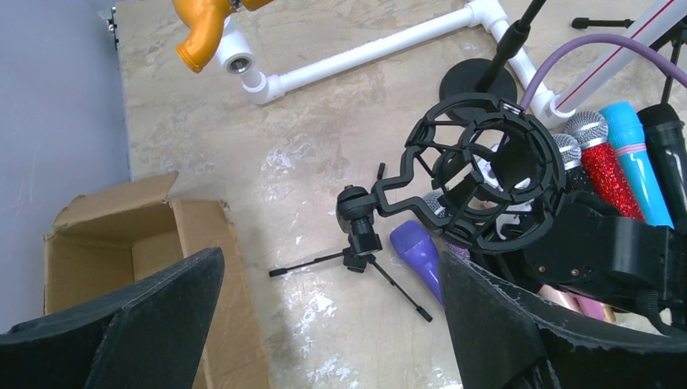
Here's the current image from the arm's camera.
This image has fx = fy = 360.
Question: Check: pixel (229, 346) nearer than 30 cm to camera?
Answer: No

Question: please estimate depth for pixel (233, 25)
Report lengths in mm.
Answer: 384 mm

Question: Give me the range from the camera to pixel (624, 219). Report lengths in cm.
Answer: 21.6 cm

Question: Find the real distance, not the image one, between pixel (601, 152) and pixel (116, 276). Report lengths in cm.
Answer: 64.4 cm

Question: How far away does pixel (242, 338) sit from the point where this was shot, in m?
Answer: 0.368 m

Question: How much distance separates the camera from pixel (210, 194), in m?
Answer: 0.514 m

